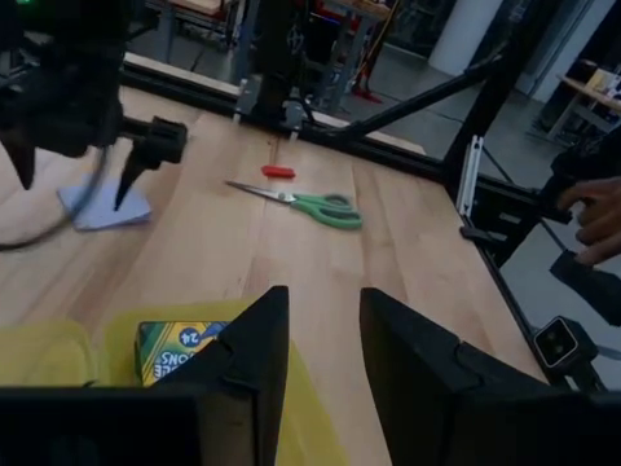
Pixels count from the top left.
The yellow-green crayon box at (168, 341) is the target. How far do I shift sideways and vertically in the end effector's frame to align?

0.097 m to the left, 0.115 m down

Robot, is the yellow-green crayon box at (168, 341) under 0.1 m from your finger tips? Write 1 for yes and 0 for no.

0

